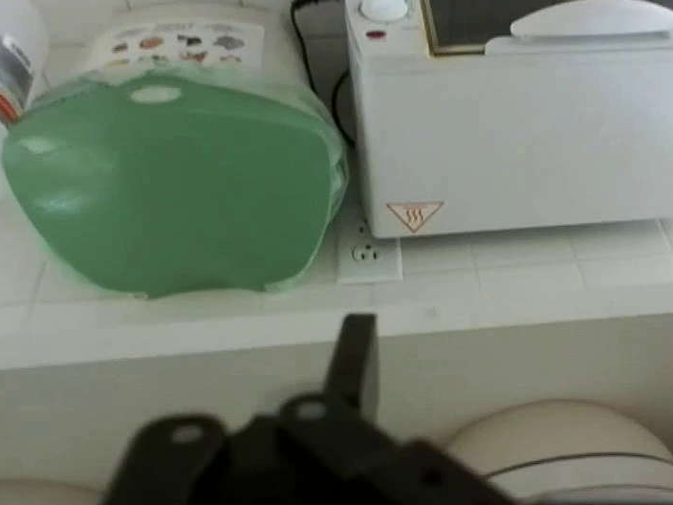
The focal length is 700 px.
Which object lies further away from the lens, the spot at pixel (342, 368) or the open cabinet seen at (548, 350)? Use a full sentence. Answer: Out of the spot at pixel (342, 368) and the open cabinet seen at (548, 350), the one further from the camera is the open cabinet seen at (548, 350).
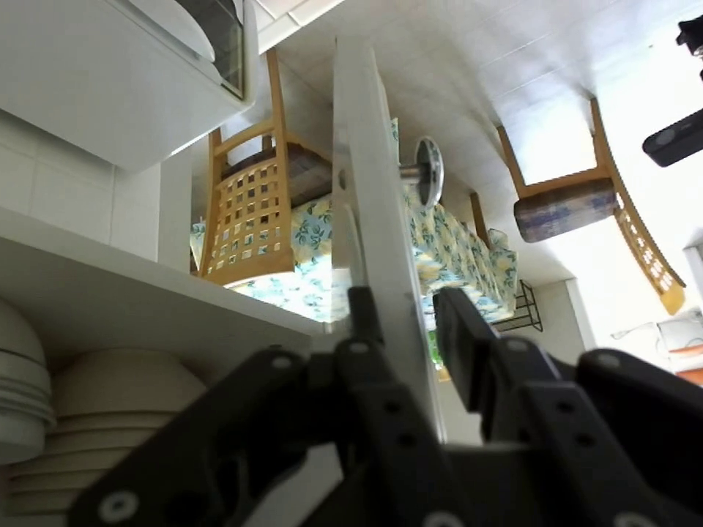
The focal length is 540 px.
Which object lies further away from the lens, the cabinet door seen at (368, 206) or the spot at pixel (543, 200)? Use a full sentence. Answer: Out of the cabinet door seen at (368, 206) and the spot at pixel (543, 200), the one further from the camera is the spot at pixel (543, 200).
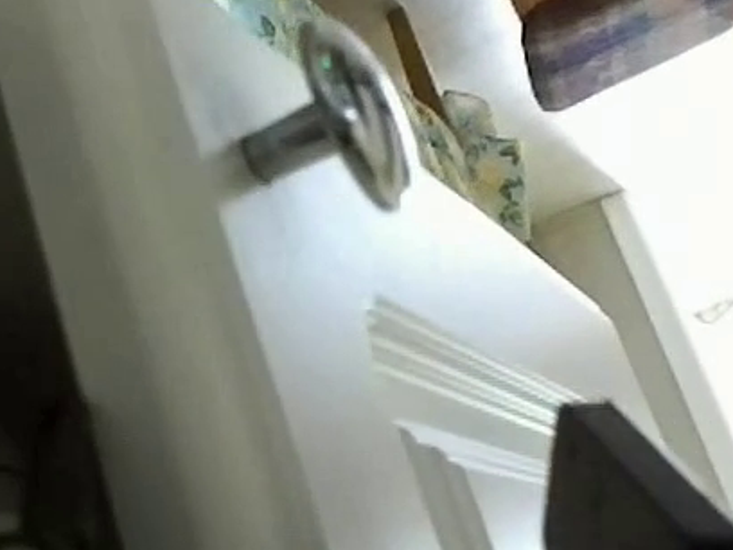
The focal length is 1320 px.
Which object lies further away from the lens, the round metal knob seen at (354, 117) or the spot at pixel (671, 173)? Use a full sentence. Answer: Out of the round metal knob seen at (354, 117) and the spot at pixel (671, 173), the one further from the camera is the spot at pixel (671, 173).
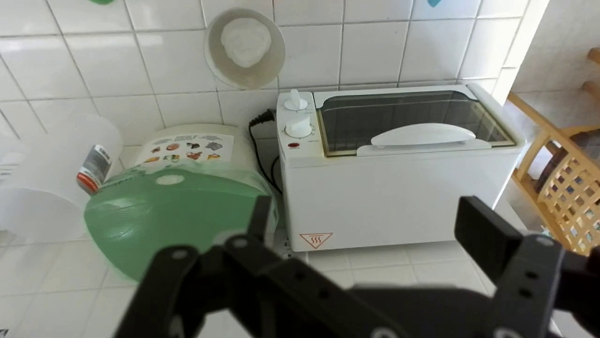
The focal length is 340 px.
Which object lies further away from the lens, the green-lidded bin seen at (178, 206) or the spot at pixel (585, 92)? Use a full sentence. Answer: Out of the green-lidded bin seen at (178, 206) and the spot at pixel (585, 92), the one further from the camera is the spot at pixel (585, 92).
